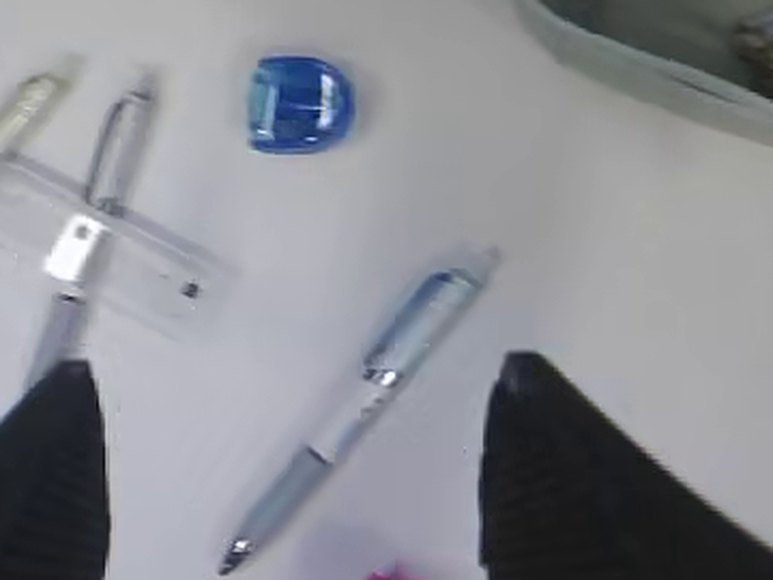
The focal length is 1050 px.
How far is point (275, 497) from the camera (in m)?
0.382
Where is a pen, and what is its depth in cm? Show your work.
Position in the image: (447, 293)
Endpoints: (226, 574), (467, 267)
Size in pixels = √((467 - 226)² + (574 - 267)²) = 390 px
Actual size ≈ 14.1 cm
Depth = focal length · actual size / size in pixels = 1050 · 14.1 / 390 = 38.0 cm
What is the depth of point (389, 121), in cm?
40.9
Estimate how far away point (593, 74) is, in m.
0.376
